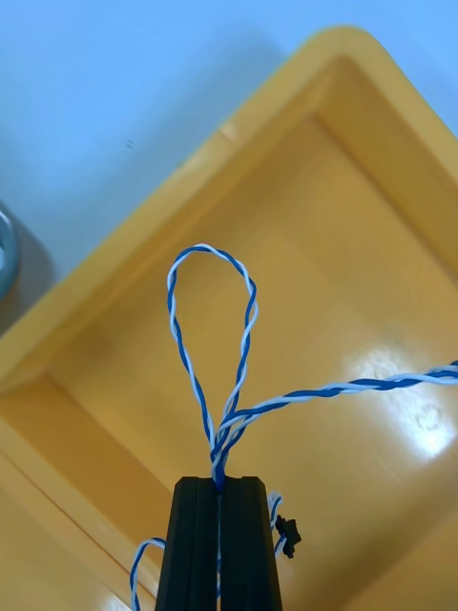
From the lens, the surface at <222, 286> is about 272 millimetres away.
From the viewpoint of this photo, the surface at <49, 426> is 241 millimetres away.
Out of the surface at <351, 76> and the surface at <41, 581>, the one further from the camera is the surface at <41, 581>.
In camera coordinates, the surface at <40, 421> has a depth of 237 millimetres.
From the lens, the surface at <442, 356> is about 280 millimetres away.
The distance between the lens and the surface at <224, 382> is 278 millimetres.
